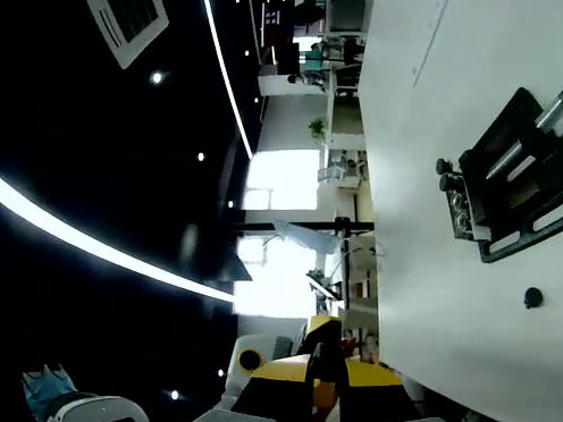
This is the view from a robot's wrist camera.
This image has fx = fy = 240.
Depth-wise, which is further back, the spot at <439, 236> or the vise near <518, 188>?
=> The spot at <439, 236>
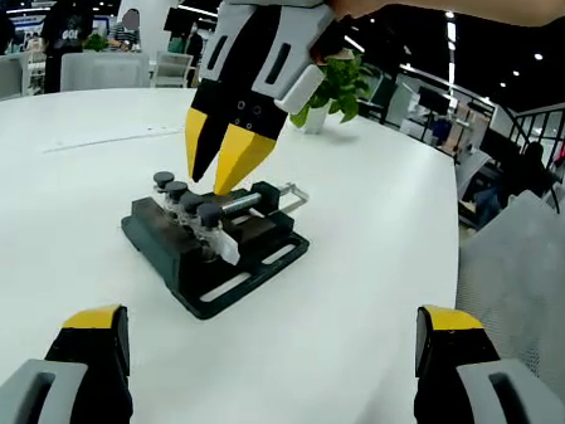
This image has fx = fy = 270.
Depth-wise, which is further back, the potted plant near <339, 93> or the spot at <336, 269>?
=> The potted plant near <339, 93>
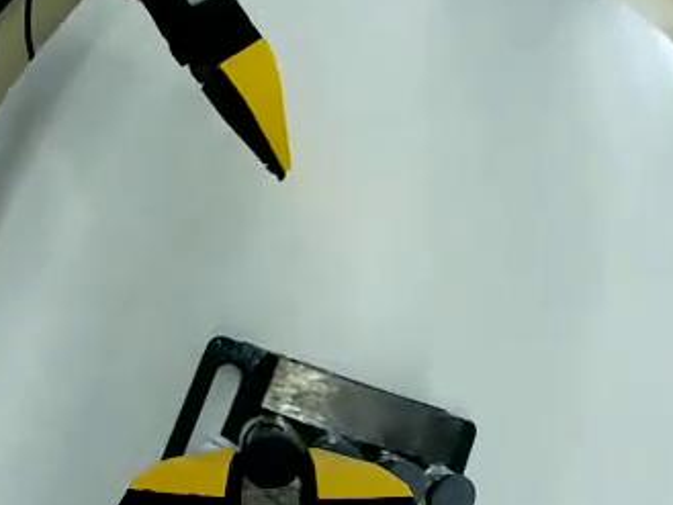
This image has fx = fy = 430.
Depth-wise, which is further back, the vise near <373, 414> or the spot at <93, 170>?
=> The spot at <93, 170>
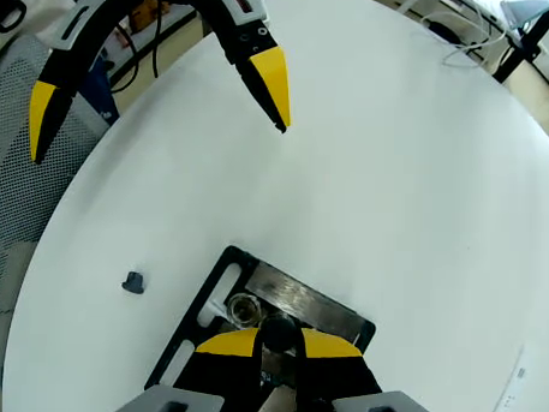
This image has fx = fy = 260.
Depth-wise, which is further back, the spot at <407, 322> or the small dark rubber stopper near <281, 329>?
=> The spot at <407, 322>
